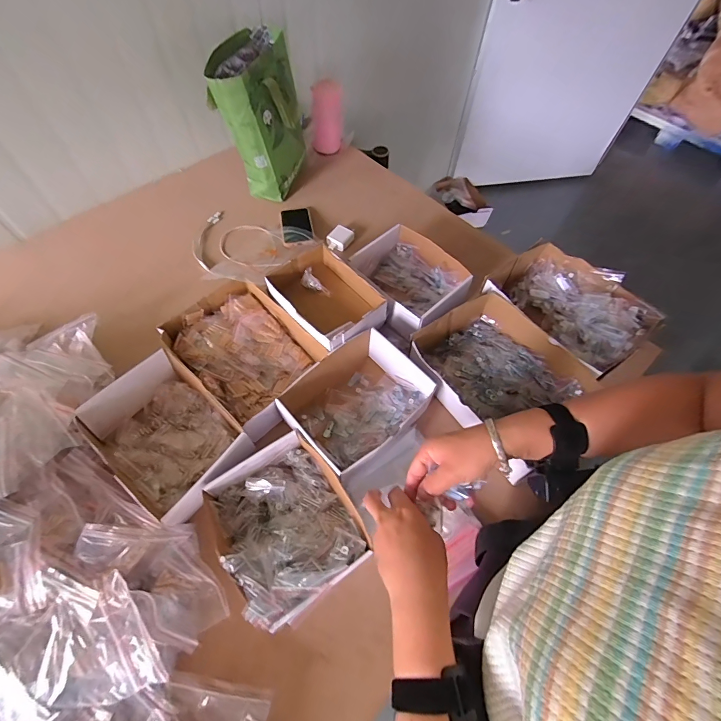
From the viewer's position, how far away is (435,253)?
80.7cm

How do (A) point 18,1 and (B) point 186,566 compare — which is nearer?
(B) point 186,566

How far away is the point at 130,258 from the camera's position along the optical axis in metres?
0.84

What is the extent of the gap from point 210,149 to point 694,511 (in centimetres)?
120.8

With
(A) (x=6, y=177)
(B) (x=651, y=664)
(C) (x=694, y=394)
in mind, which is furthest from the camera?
(A) (x=6, y=177)

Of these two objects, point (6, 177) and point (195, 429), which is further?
point (6, 177)

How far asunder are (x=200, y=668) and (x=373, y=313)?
582mm

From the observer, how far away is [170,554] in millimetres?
545

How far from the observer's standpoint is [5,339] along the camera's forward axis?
735mm

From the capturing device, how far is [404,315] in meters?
0.73

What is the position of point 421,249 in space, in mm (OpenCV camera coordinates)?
(137, -249, 833)

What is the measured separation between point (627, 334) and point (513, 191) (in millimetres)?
1597

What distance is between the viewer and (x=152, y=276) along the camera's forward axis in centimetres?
86.1

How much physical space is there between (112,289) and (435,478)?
0.81 meters

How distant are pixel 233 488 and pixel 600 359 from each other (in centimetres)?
69.5

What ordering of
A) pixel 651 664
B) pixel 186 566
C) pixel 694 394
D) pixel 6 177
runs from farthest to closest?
pixel 6 177 → pixel 186 566 → pixel 694 394 → pixel 651 664

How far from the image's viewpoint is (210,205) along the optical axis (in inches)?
37.18

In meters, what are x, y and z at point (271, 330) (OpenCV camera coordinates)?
(-0.182, -0.061, 0.759)

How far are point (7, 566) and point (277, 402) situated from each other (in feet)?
1.29

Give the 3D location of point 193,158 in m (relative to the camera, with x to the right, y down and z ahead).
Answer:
(-0.458, -0.553, 1.017)

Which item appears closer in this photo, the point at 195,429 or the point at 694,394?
the point at 694,394

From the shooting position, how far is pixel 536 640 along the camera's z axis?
23.7 centimetres

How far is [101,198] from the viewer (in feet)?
3.12
